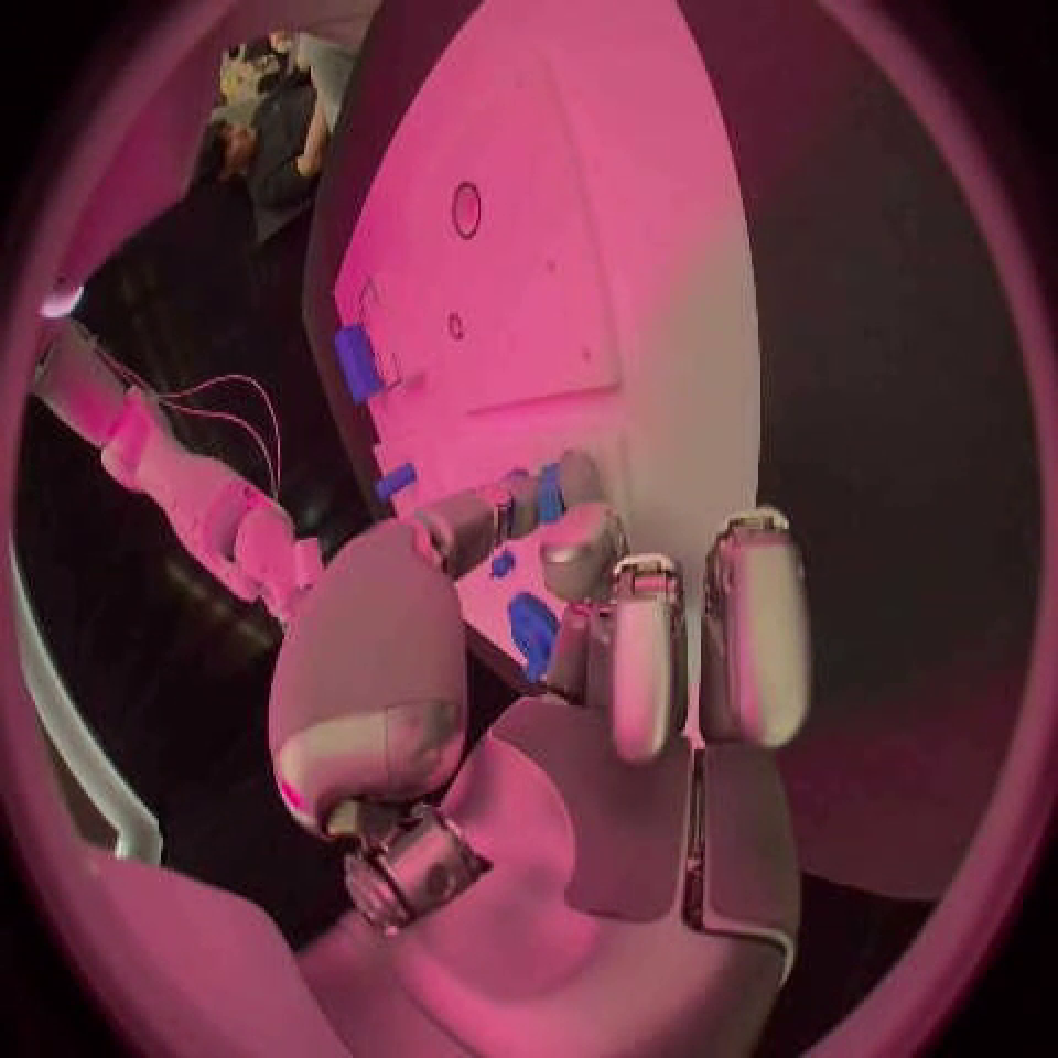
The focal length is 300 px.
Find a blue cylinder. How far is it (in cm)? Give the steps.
Location: (358, 360)
Opposite edges: (346, 327), (370, 398)
Size in the image = √((370 − 346)² + (398 − 327)²) = 75 px
True size ≈ 6.4 cm
Distance = focal length × true size / size in the image = 300 × 6.4 / 75 = 25.6 cm
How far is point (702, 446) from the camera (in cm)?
9.7
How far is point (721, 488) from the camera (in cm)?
9.8
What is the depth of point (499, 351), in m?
0.13
